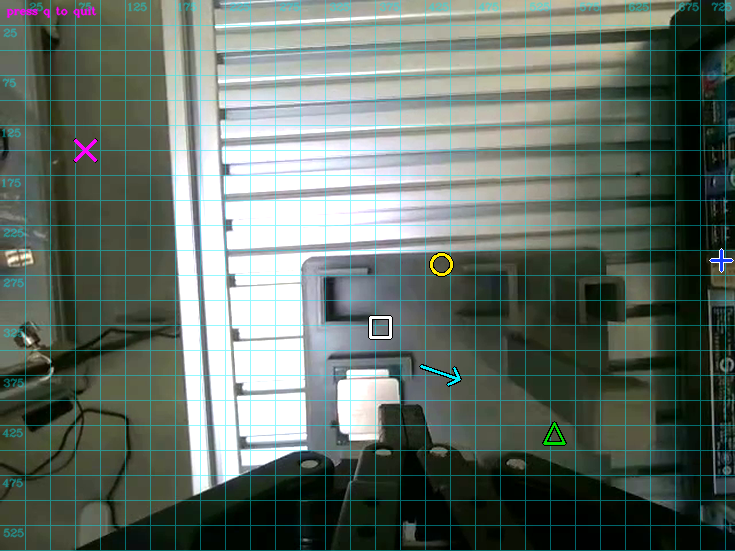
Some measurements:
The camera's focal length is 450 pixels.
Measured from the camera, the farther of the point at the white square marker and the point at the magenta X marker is the point at the magenta X marker.
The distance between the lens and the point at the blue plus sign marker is 29.2 centimetres.
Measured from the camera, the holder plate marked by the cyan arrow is 31.9 centimetres away.
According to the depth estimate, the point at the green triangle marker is 32.1 centimetres from the camera.
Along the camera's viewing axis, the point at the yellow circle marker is 31.7 centimetres out.
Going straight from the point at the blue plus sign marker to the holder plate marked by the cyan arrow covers 18.8 centimetres.
